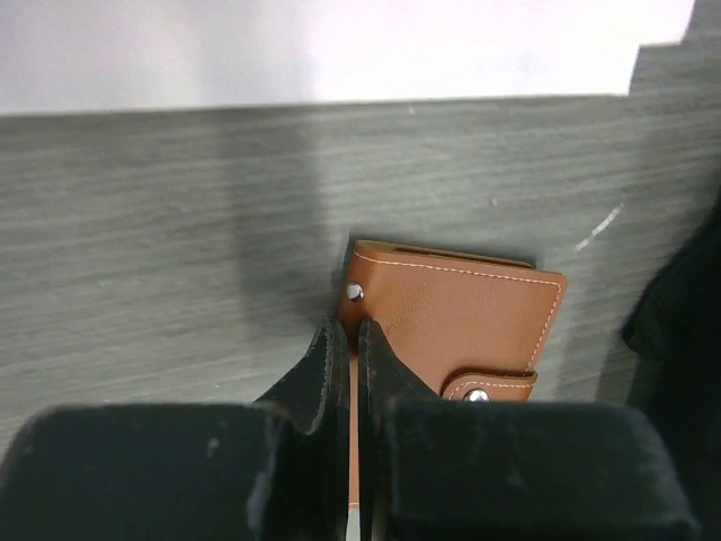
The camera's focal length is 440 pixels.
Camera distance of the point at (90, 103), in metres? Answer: I'd estimate 0.109 metres.
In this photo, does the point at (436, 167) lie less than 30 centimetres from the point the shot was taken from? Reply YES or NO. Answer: YES
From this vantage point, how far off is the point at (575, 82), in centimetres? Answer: It's about 14.3 centimetres away.
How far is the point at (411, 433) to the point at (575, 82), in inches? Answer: Approximately 5.9 inches.
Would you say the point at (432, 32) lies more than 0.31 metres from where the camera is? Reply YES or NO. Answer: NO
